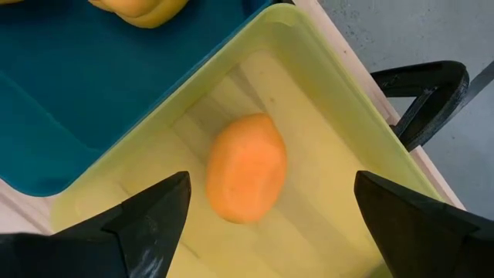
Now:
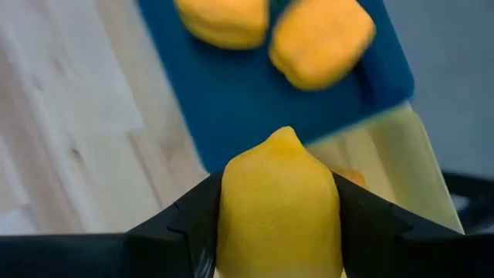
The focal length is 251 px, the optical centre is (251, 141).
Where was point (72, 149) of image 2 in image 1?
out of view
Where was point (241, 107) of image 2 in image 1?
[91, 79]
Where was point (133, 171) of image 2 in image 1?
out of view
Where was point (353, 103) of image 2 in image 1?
[237, 22]
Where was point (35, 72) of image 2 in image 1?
out of view
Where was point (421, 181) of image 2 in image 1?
[341, 98]
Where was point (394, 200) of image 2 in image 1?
[328, 127]
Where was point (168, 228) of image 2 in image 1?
on the gripper
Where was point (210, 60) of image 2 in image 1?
[16, 27]
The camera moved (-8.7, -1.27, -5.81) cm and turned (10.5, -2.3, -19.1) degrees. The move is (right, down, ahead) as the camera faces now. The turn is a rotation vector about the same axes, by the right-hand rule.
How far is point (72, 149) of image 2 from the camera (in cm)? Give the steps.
In image 1: out of view, so can't triangulate
Depth ≈ 24.5 cm
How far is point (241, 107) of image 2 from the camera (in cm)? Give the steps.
In image 1: (91, 79)
Lens distortion: small
Without the rotation = (91, 79) rotated by (-10.5, 2.3, 19.1) degrees = (131, 83)
Parallax in x = 131 - 241 = -110 px
Pixels from centre = 131 - 251 = -120 px
Depth = (focal length × move right - pixels from centre × move ahead) / parallax = (251 × (-8.7) - (-120) × (-5.81)) / (-110) = (-2183.7 - 697.2) / (-110) = -2880.9 / (-110) = 26.2 cm
